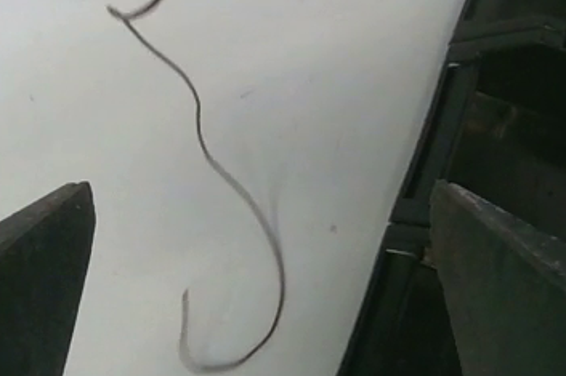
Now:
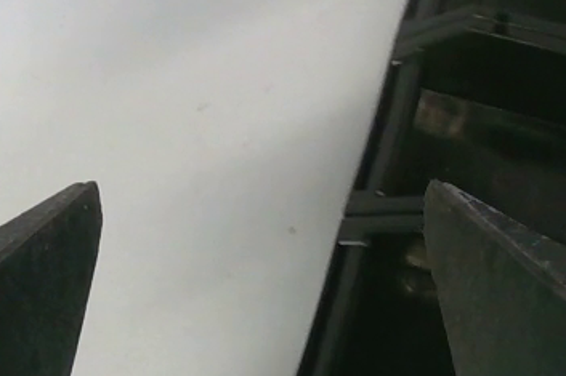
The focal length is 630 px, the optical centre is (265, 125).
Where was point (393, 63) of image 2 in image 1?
[449, 64]
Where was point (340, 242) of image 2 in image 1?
[387, 249]
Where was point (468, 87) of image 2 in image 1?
[523, 94]
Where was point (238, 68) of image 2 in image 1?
[284, 54]
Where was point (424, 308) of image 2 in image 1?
hidden
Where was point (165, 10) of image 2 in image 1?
out of view
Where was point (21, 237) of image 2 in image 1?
on the gripper
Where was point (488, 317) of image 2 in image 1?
on the gripper
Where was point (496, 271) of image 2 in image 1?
on the gripper
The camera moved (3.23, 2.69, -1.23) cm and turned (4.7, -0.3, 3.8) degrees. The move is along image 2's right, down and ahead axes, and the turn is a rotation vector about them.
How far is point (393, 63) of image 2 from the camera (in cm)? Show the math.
Match in image 1: (449, 64)
Lens distortion: small
With the camera's turn undone = (449, 64) rotated by (-4.7, 0.3, -3.8) degrees = (449, 104)
Parallax in x = 449 - 393 = 56 px
Pixels from centre = 449 - 265 = 184 px
Depth = (focal length * move right - pixels from centre * move ahead) / parallax = (630 * 3.23 - 184 * (-1.23)) / 56 = (2034.9 - (-226.32)) / 56 = 2261.22 / 56 = 40.4 cm
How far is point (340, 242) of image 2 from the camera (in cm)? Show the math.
Match in image 1: (387, 249)
Lens distortion: small
With the camera's turn undone = (387, 249) rotated by (-4.7, 0.3, -3.8) degrees = (403, 295)
Parallax in x = 403 - 340 = 63 px
Pixels from centre = 403 - 265 = 138 px
Depth = (focal length * move right - pixels from centre * move ahead) / parallax = (630 * 3.23 - 138 * (-1.23)) / 63 = (2034.9 - (-169.74)) / 63 = 2204.64 / 63 = 35.0 cm
